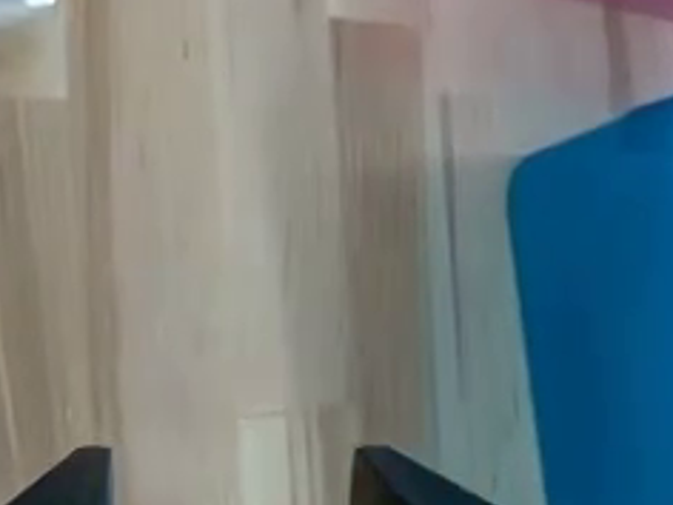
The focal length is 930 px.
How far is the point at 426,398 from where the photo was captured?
306 mm

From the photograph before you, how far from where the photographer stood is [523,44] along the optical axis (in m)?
0.352

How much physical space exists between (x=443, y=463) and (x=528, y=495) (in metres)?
0.042

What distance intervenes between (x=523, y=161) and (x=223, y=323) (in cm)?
13.8

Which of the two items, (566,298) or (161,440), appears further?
(566,298)

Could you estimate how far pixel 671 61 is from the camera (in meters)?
0.407

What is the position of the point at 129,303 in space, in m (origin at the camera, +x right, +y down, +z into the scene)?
(-0.055, 0.013, 0.241)

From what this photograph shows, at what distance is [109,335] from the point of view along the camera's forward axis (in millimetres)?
236

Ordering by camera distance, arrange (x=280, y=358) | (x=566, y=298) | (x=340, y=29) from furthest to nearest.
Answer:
1. (x=566, y=298)
2. (x=340, y=29)
3. (x=280, y=358)

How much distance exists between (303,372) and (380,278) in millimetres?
42

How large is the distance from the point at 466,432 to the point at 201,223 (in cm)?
12.0

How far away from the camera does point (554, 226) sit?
0.320 meters

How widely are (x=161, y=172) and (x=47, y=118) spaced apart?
0.035 m

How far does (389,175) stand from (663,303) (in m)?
0.088

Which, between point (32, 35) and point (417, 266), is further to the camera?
point (417, 266)

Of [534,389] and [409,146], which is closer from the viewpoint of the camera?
[409,146]

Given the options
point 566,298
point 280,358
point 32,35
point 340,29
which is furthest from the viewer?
point 566,298

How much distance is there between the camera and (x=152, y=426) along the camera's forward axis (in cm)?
24.2

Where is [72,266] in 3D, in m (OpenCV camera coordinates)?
(-0.068, 0.003, 0.232)

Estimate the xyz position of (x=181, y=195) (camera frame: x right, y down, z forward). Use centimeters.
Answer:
(-4.3, -1.6, 25.5)

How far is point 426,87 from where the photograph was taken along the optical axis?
319mm

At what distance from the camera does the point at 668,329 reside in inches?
11.36

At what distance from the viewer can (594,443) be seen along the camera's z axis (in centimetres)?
31.6
